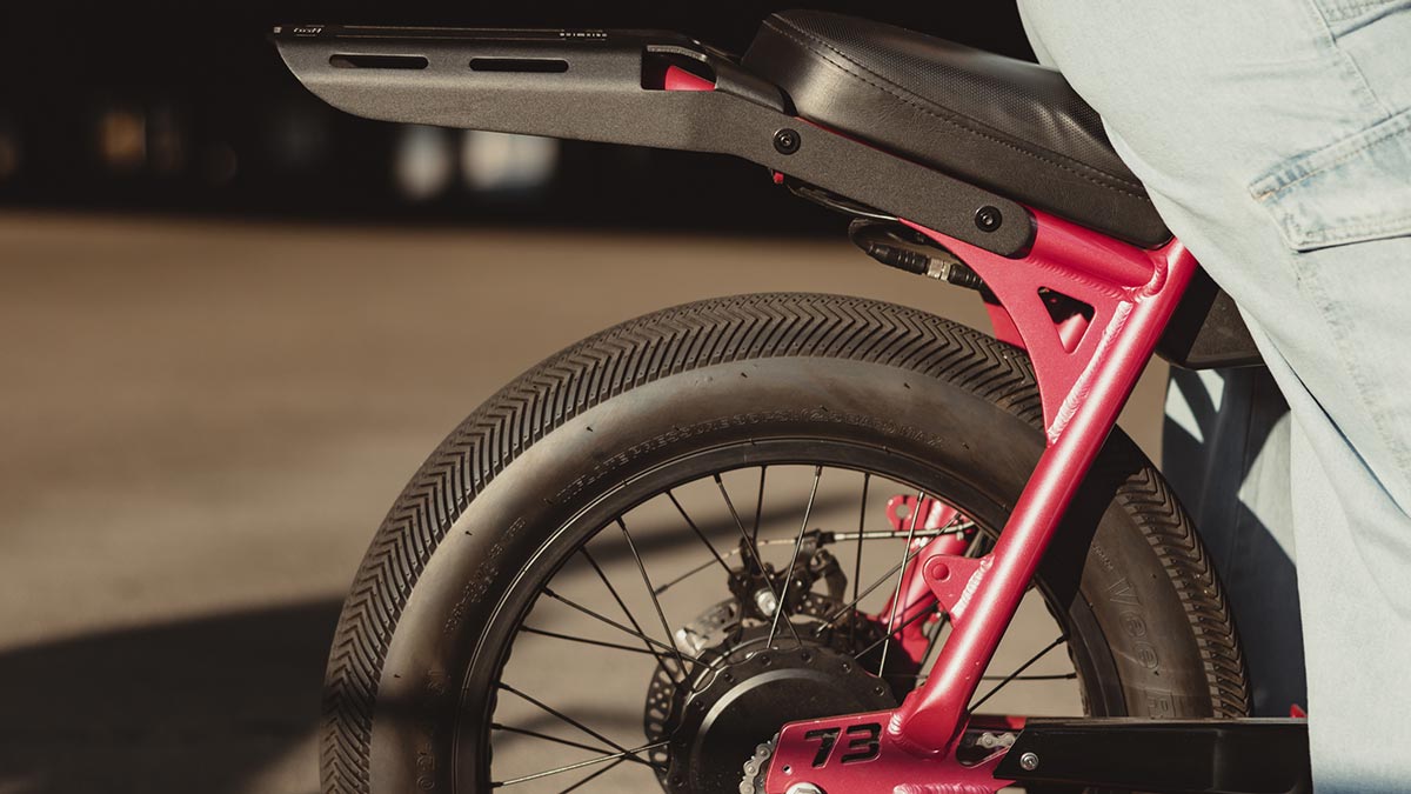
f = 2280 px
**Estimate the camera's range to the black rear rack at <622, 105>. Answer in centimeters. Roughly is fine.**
About 143 centimeters

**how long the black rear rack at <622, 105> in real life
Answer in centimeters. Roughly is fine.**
About 49 centimeters

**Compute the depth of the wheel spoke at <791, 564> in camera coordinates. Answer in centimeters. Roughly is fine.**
About 160 centimeters

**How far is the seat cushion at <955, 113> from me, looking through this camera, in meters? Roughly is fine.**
About 1.44 meters

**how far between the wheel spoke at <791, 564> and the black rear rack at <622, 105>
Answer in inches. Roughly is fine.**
About 14 inches

